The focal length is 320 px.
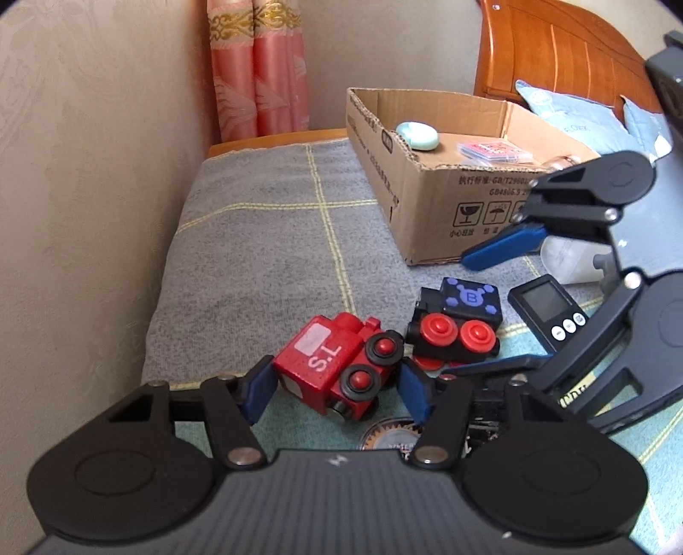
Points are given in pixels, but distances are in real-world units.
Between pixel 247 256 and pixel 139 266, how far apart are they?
97mm

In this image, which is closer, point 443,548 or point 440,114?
point 443,548

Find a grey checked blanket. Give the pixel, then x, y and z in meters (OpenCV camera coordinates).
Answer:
(265, 239), at (-0.055, -0.036, 0.236)

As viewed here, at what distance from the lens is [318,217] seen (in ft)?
0.851

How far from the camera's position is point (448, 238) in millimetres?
201

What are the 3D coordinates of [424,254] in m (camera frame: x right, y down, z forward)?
(0.058, -0.022, 0.209)

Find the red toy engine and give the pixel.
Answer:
(329, 367)

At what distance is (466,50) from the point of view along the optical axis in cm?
91.4

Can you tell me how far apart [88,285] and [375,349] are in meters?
0.171

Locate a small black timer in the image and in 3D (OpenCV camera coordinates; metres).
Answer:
(549, 312), at (0.143, 0.017, 0.180)

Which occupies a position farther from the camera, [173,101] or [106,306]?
[173,101]

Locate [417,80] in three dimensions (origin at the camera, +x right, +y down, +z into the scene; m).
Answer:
(0.308, -0.799, 1.017)

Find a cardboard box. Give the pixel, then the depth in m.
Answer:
[431, 201], 0.176 m

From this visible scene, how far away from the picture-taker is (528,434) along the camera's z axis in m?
0.060

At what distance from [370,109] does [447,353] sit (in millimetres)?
320

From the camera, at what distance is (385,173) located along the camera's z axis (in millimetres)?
225

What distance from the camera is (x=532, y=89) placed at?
852 millimetres

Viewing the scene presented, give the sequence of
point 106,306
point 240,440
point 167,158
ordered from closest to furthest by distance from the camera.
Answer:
point 240,440 → point 106,306 → point 167,158

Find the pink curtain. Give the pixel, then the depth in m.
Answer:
[261, 68], 0.409 m

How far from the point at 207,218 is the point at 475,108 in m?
0.370

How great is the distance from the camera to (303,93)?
2.539 feet

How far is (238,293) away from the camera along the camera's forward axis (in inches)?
7.80
